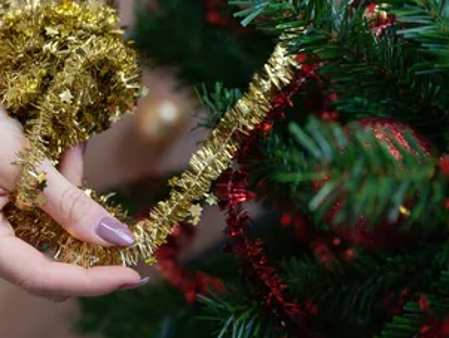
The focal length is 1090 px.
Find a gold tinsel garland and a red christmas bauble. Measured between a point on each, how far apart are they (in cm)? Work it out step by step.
Gold tinsel garland: at (85, 100), depth: about 66.1 cm
Red christmas bauble: at (360, 222), depth: about 62.3 cm
Offset across the image: about 17.2 cm
Depth offset = 66.1 - 62.3 = 3.8 cm
Straight-line distance = sqrt(offset across the image^2 + depth offset^2) = sqrt(17.2^2 + 3.8^2) = 17.6 cm
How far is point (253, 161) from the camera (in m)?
0.652
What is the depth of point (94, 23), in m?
0.660
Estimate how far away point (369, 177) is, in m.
0.504
